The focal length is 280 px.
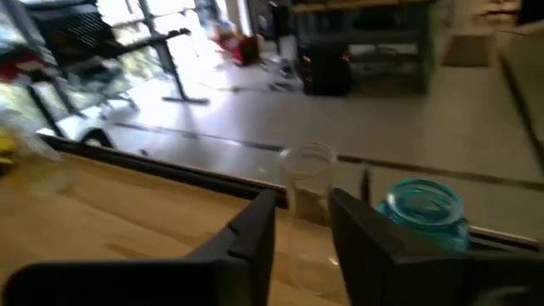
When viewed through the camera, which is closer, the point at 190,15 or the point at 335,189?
the point at 335,189

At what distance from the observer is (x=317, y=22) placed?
291.8cm

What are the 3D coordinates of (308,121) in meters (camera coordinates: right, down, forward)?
(0.290, -0.298, 2.554)

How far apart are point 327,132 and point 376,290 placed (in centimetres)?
231.2

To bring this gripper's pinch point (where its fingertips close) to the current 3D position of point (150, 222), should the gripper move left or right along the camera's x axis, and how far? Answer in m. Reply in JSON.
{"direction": "left", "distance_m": 0.189}

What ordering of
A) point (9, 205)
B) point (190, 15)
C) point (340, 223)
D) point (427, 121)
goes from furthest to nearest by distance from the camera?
point (190, 15)
point (427, 121)
point (9, 205)
point (340, 223)

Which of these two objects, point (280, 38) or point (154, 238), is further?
point (280, 38)

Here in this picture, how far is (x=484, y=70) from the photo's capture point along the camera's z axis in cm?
291.3

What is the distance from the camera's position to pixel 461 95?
100.21 inches

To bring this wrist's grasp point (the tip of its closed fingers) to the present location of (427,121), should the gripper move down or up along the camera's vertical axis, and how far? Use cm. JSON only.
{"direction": "up", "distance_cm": 27.6}

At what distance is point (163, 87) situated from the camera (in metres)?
3.86

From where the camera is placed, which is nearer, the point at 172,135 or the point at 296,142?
the point at 296,142

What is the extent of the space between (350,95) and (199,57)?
287.4 cm

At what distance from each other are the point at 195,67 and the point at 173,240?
4.47m

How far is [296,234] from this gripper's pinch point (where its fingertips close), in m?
0.24

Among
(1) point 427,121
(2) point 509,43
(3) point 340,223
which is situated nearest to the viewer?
(3) point 340,223

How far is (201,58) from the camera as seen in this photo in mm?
4648

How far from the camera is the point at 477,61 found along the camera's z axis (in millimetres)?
3014

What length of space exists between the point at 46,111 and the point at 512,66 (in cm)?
449.3

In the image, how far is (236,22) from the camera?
483.6 cm

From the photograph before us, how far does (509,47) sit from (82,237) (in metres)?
4.44

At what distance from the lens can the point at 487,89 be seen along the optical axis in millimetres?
2564

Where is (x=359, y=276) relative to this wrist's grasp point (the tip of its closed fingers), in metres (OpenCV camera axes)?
(0.012, 0.016, -0.032)

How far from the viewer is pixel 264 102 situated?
10.138 feet

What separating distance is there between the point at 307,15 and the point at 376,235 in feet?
10.62

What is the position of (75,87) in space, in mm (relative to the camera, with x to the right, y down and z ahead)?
(-2361, -767, 3210)

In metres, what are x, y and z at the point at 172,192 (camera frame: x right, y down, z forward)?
(-0.166, 0.062, 0.442)
